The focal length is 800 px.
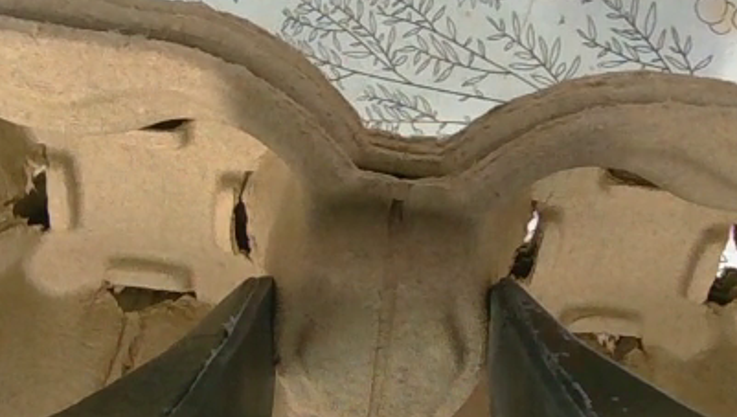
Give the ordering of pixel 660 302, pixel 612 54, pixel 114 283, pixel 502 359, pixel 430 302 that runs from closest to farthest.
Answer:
pixel 502 359, pixel 430 302, pixel 660 302, pixel 114 283, pixel 612 54

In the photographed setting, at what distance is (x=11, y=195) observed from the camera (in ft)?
0.55

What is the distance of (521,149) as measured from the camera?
12.1 cm

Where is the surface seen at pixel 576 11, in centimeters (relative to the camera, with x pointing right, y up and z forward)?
(6.4, 6.0, 24.1)

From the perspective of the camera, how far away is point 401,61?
10.42 inches

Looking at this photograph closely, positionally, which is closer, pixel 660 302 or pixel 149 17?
pixel 149 17

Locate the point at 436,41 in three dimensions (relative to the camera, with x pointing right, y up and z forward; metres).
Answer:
(0.022, 0.055, 0.259)

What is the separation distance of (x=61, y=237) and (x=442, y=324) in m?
0.09

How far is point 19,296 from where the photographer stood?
0.17 metres

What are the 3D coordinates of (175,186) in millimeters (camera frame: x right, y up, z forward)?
(-39, 5, 163)

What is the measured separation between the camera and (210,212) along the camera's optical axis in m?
0.17

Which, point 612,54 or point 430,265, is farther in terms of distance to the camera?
point 612,54

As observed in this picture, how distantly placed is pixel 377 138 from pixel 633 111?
0.131 feet

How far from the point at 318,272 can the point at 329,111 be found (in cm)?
2.7

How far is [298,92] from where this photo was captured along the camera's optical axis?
12.2 cm

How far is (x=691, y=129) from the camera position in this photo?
0.12 m

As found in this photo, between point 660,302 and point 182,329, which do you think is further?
point 182,329

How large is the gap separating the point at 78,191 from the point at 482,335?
0.09 metres

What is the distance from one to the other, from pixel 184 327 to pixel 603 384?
0.377 feet

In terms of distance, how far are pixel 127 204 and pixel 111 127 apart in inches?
1.75

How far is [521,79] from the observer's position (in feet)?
0.83

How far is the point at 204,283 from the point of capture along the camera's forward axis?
17.6 centimetres

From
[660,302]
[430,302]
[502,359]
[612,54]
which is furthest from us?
[612,54]
